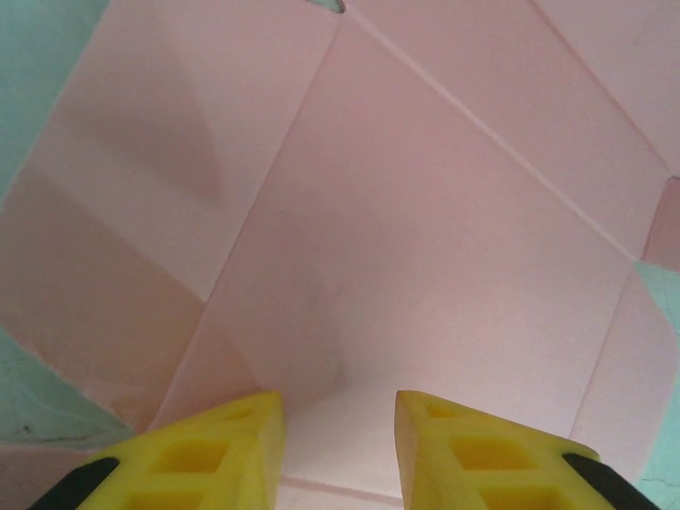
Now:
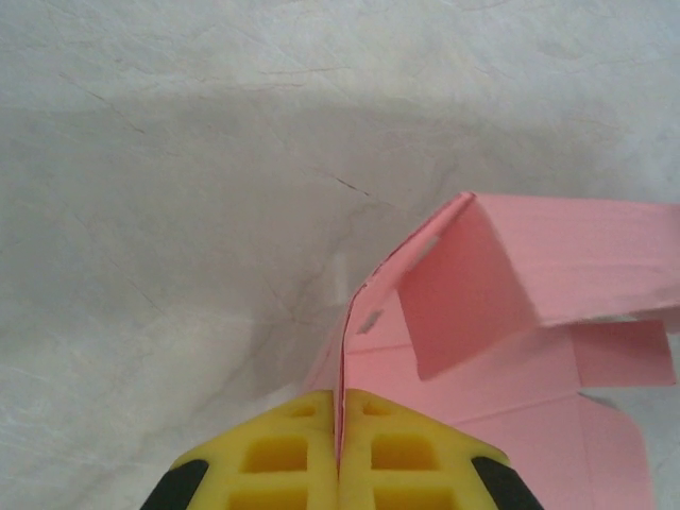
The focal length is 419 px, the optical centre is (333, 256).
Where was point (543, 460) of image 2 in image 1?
[580, 236]
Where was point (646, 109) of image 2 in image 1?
out of view
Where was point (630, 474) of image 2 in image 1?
[664, 322]
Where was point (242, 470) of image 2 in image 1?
on the gripper
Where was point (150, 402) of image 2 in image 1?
out of view
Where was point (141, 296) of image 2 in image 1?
out of view
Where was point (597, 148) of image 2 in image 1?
out of view
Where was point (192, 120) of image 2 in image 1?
out of view
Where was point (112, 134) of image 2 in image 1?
out of view
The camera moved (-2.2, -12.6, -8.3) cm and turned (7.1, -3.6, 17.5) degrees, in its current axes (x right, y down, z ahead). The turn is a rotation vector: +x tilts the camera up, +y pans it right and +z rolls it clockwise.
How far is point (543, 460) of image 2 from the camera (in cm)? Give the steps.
Same point in image 1: (580, 236)
Lens distortion: small
With the camera's turn undone = (580, 236) rotated by (-7.1, 3.6, -17.5) degrees = (604, 208)
Shift in y = 208 - 460 = -252 px
Pixels from centre = 208 - 256 = -48 px
Depth = (focal length * move down - pixels from centre * move ahead) / shift = (419 * (-12.6) - (-48) * (-8.3)) / (-252) = (-5279.4 - 398.4) / (-252) = -5677.8 / (-252) = 22.5 cm
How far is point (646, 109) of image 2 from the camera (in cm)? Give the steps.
Same point in image 1: out of view, so can't triangulate
Estimated depth: about 31.2 cm
